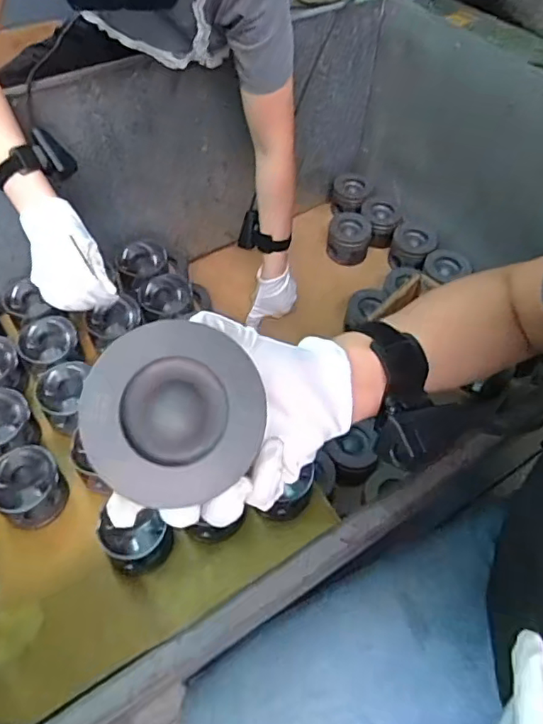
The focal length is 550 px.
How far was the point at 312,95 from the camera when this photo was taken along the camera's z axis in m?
1.026

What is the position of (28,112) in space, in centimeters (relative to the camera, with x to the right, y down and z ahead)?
(-34.3, -35.1, 72.9)

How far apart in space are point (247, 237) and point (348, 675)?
70.4 centimetres

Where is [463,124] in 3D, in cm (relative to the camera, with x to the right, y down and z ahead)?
(35.4, -44.0, 97.8)

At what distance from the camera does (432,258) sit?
1080 mm

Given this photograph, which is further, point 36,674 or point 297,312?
point 297,312

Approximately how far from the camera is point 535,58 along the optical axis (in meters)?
1.993

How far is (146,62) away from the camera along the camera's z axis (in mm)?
769

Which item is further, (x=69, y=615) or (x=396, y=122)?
(x=396, y=122)

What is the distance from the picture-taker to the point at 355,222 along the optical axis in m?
1.126

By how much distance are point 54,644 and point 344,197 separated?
3.215ft

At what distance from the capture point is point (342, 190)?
47.52 inches

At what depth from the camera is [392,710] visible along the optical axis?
477mm

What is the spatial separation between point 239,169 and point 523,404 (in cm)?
76.6

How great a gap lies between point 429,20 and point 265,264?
50.3 centimetres

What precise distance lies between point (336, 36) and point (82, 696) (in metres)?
0.997

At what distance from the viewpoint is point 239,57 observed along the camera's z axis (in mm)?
719

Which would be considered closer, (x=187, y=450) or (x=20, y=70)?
(x=187, y=450)

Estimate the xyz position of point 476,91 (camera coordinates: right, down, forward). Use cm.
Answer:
(34.6, -45.8, 89.0)

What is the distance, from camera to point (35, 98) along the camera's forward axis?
0.735m

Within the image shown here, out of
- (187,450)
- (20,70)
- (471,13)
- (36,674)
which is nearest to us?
(187,450)

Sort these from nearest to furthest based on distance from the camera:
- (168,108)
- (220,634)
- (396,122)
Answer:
(220,634), (168,108), (396,122)

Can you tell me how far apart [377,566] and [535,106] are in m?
0.711
